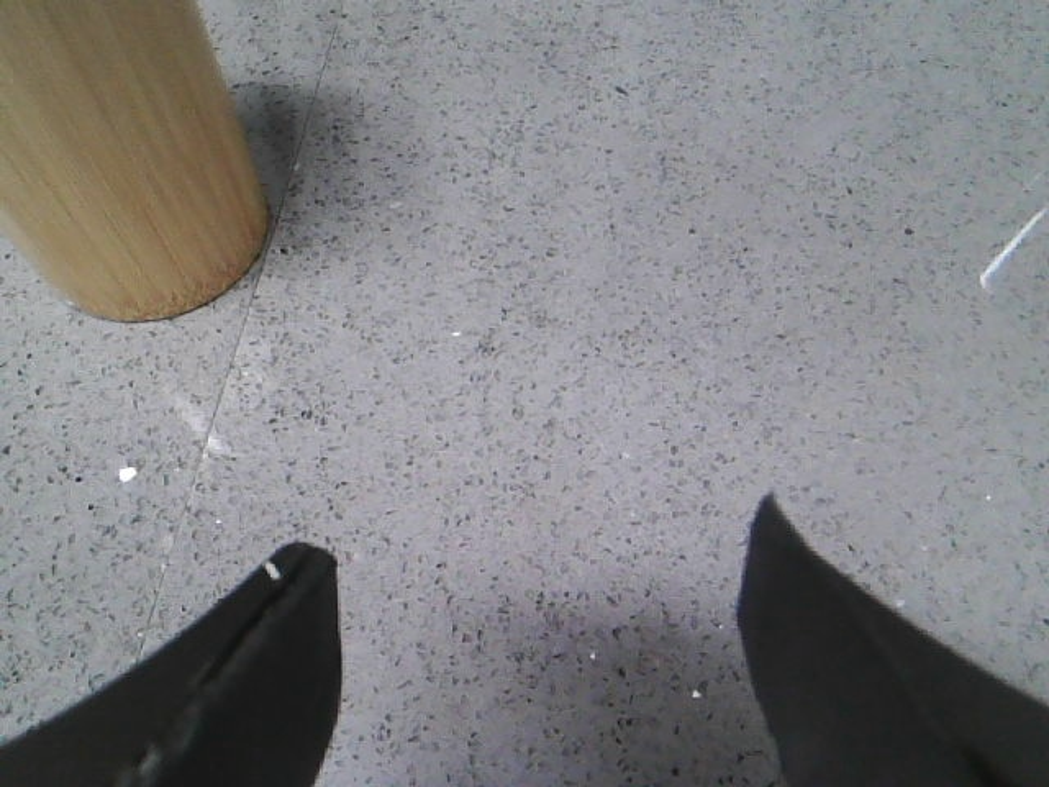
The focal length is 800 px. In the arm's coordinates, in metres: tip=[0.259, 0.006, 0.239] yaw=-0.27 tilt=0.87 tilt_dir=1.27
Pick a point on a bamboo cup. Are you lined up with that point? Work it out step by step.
Bamboo cup: at (133, 200)
Spot straight below the gripper: (527, 711)
Error right in the picture ≈ -0.110 m
Error up in the picture ≈ 0.128 m
Picture right, in the arm's axes = (cos(yaw), sin(yaw)) = (cos(-0.27), sin(-0.27)) = (0.964, -0.267)
Picture up, in the arm's axes = (-sin(yaw), cos(yaw)) = (0.267, 0.964)
Move = error right * picture right + error up * picture up = -0.110 * (0.964, -0.267) + 0.128 * (0.267, 0.964) = (-0.072, 0.153) m
Target = tip + move = (0.259, 0.006) + (-0.072, 0.153) = (0.187, 0.159) m
Distance to move = sqrt((-0.072)^2 + 0.153^2) = 0.169 m
Lined up (within 0.02 m)? 0.169 >= 0.02, so no
